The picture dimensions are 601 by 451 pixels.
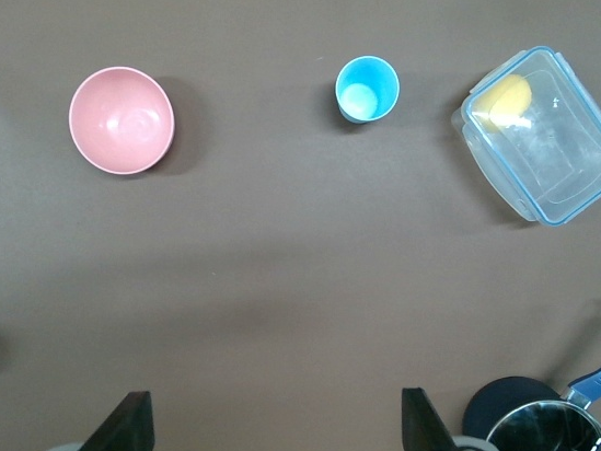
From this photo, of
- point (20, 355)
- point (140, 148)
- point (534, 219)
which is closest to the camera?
point (534, 219)

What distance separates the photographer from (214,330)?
620mm

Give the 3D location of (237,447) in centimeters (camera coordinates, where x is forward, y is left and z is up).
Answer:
(63.3, 9.7, -33.9)

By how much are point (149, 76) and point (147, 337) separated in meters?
0.38

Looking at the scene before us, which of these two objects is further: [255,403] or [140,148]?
[255,403]

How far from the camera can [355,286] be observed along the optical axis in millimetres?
613

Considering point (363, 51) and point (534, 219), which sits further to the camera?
point (363, 51)

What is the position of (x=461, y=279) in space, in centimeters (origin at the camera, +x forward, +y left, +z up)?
(61.1, -23.5, -7.9)

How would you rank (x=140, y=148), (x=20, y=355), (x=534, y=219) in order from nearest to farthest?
(x=534, y=219), (x=140, y=148), (x=20, y=355)

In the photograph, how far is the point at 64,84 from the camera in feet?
1.96

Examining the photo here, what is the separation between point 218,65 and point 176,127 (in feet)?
0.34

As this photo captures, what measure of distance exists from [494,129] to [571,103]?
0.11 m

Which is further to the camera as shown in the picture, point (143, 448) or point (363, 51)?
point (363, 51)

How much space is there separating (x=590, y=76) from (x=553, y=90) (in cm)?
10.4

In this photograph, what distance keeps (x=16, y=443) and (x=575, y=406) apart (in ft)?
2.65

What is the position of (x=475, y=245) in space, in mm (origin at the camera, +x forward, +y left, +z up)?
(607, -253, -30)

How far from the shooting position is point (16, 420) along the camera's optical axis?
635mm

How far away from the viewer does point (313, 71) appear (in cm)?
59.3

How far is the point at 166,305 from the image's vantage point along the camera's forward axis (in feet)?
2.03

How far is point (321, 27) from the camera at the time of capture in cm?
58.9

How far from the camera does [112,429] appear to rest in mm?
120

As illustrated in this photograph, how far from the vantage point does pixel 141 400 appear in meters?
0.14

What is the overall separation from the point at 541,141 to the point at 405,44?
8.79 inches
